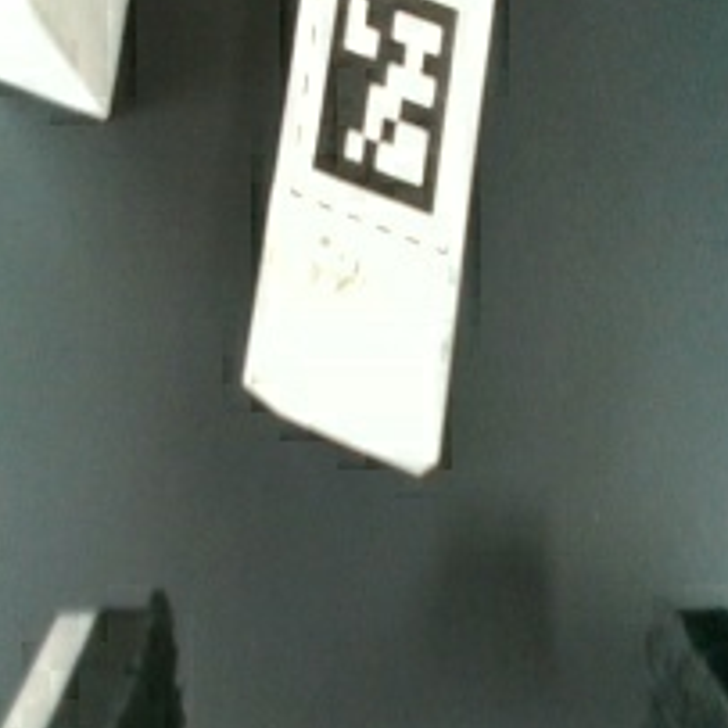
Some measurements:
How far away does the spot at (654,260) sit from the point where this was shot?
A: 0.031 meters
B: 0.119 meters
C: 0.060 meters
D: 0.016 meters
B
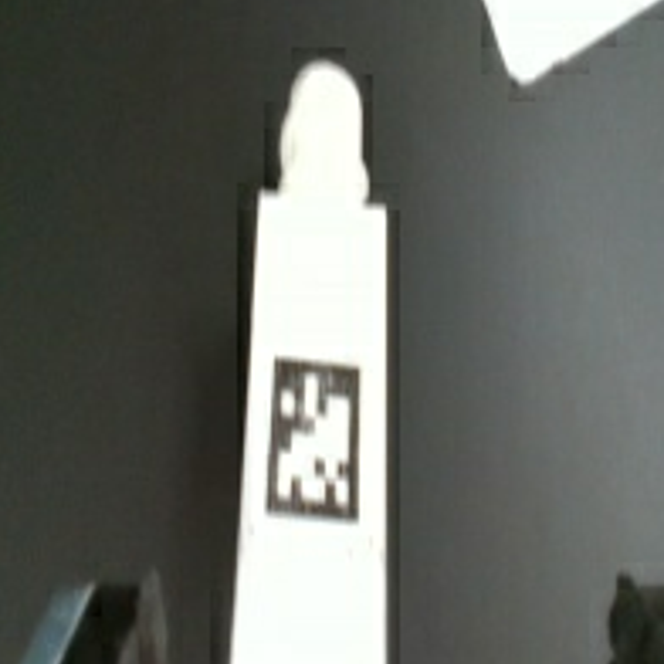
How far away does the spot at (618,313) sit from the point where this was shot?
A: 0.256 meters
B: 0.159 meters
B
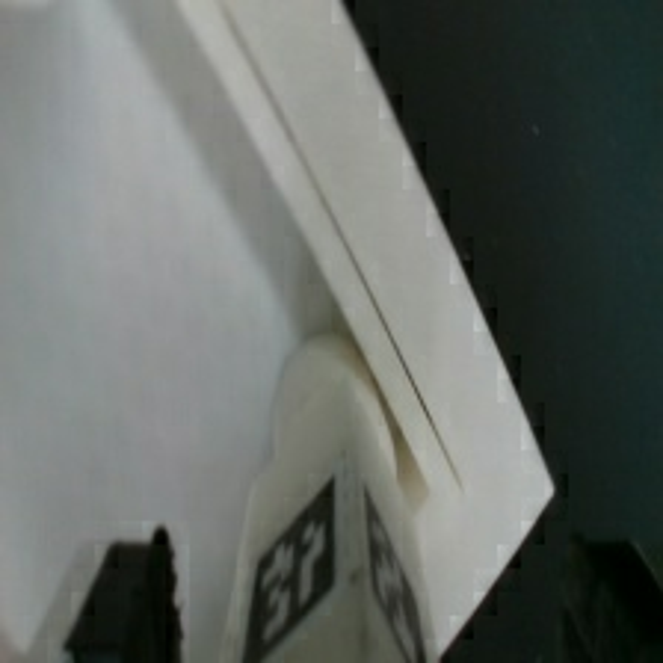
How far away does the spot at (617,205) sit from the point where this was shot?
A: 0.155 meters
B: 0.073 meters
A
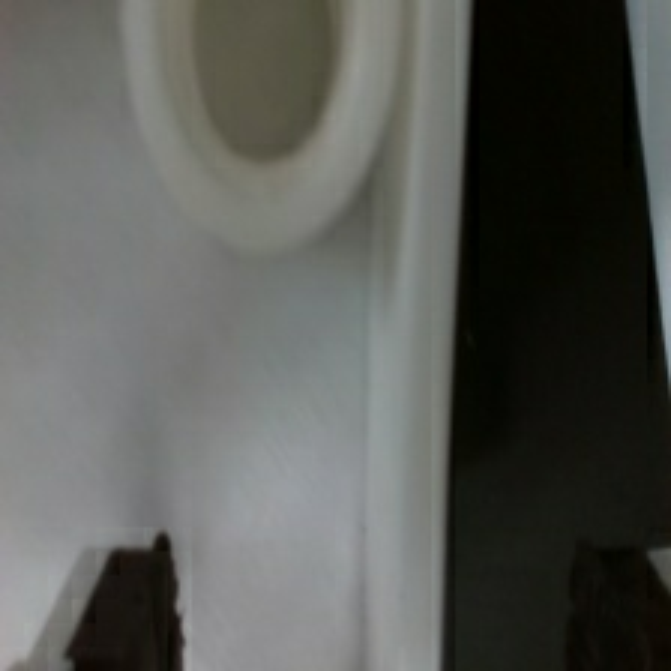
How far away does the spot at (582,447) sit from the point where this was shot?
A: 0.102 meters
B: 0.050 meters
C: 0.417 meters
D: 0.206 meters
A
